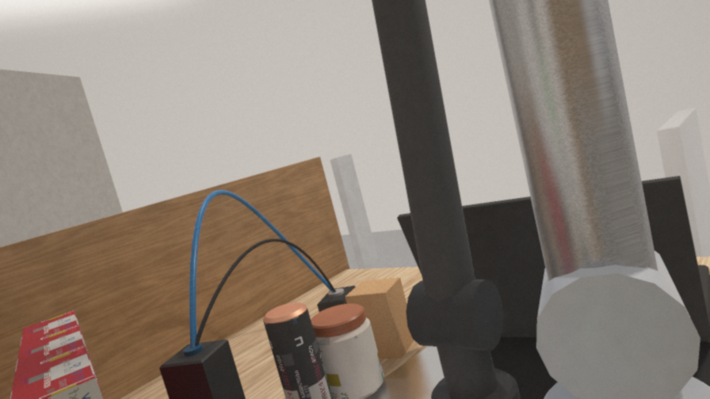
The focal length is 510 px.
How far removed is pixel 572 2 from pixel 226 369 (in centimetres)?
46.5

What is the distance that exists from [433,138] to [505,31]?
0.402 ft

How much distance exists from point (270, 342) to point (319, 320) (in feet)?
0.237

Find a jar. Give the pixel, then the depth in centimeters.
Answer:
[348,351], 60.4 centimeters

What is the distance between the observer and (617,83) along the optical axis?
367 mm

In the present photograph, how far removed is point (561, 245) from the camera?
0.393 metres

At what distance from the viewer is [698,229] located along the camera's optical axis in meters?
2.331

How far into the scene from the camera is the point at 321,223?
1.208 meters

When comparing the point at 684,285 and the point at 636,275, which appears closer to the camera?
the point at 636,275

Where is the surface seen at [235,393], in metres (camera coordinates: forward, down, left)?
(0.546, 0.208, 0.128)

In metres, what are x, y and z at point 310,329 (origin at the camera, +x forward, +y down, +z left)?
(0.589, 0.151, 0.052)

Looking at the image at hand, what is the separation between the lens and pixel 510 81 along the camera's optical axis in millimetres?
396

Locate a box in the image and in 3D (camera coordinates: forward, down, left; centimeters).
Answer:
[384, 314], at (69.9, 15.8, -4.1)

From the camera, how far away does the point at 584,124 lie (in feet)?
1.192

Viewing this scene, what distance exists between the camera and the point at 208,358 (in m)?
0.516

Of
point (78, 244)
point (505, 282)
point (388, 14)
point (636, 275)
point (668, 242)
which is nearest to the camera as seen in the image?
point (636, 275)

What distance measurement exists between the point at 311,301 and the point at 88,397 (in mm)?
746

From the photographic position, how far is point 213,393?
51.2cm

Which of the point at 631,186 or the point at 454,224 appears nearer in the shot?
the point at 631,186
